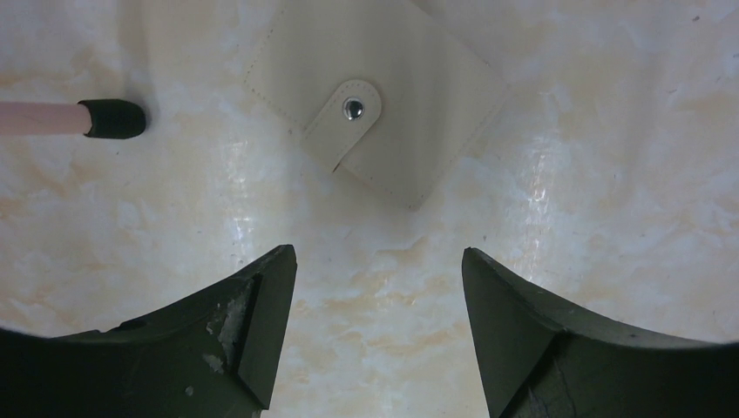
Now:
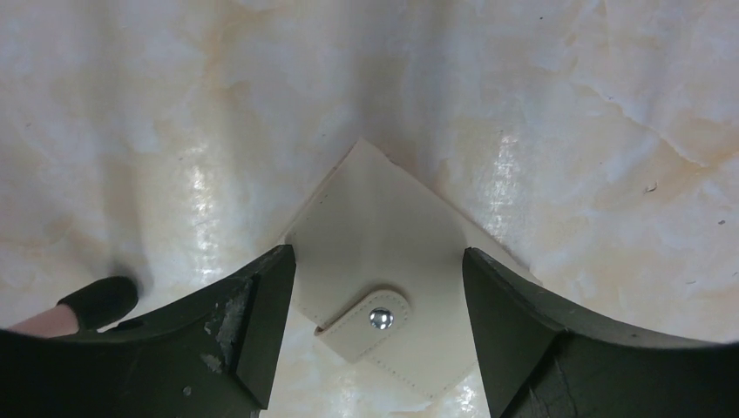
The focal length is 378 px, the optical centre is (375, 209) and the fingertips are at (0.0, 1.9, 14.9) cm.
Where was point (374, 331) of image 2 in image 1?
[348, 125]
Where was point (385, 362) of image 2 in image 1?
[363, 167]
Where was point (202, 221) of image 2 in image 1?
[200, 48]
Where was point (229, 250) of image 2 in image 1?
[223, 74]
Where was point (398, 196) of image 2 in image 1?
out of view
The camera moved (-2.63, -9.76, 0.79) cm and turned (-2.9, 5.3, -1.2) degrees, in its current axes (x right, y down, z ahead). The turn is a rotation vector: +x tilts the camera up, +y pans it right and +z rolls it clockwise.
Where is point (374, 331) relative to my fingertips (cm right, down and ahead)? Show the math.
In image 1: (348, 125)
Lens distortion: small
Corrected for the turn = (348, 125) rotated by (2.9, -5.3, 1.2) degrees = (314, 103)
Parallax in y = 103 - 331 = -228 px
Pixels from centre = 103 - 209 = -106 px
Depth = (focal length × move down - pixels from centre × move ahead) / parallax = (378 × (-9.76) - (-106) × 0.79) / (-228) = (-3689.28 - (-83.74)) / (-228) = -3605.54 / (-228) = 15.8 cm
Right of the camera = (x - centre x) × depth / focal length = (374 - 375) × 15.8 / 378 = 0.0 cm
Down from the camera = (y - centre y) × depth / focal length = (331 - 209) × 15.8 / 378 = 5.1 cm
From the fingertips = (right, down, depth) - fingertips = (0.0, 5.1, 15.8) - (0.0, 1.9, 14.9) = (0.0, 3.2, 0.9) cm
Between the fingers? no
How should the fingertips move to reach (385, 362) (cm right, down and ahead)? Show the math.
In image 1: (363, 167)
Lens distortion: small
Corrected for the turn = (363, 167) rotated by (2.9, -5.3, 1.2) degrees = (329, 147)
Parallax in y = 147 - 362 = -215 px
Pixels from centre = 147 - 209 = -62 px
Depth = (focal length × move down - pixels from centre × move ahead) / parallax = (378 × (-9.76) - (-62) × 0.79) / (-215) = (-3689.28 - (-48.98)) / (-215) = -3640.3 / (-215) = 16.9 cm
Right of the camera = (x - centre x) × depth / focal length = (385 - 375) × 16.9 / 378 = 0.4 cm
Down from the camera = (y - centre y) × depth / focal length = (362 - 209) × 16.9 / 378 = 6.8 cm
From the fingertips = (right, down, depth) - fingertips = (0.4, 6.8, 16.9) - (0.0, 1.9, 14.9) = (0.4, 4.9, 2.0) cm
Between the fingers? no
